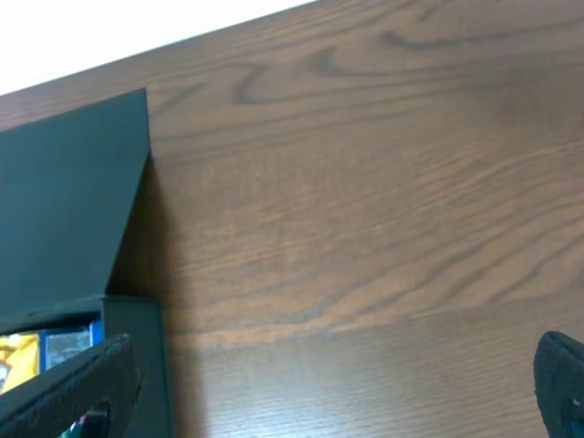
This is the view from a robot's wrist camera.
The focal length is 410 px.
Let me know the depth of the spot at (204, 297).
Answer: roughly 40.8cm
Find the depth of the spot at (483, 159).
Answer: roughly 36.0cm
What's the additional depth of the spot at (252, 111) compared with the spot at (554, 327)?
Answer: roughly 12.4cm
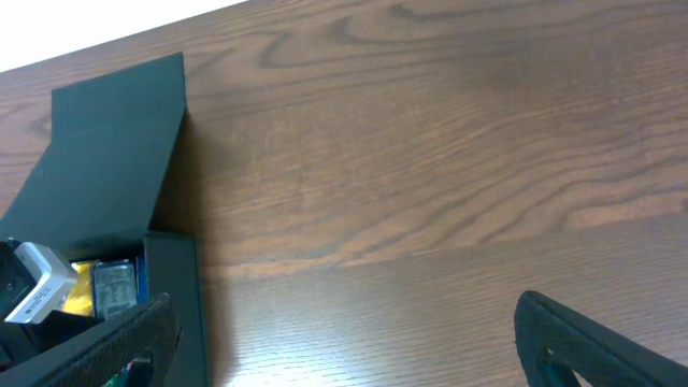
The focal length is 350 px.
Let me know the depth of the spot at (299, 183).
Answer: roughly 38.9cm
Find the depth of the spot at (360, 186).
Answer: roughly 37.6cm
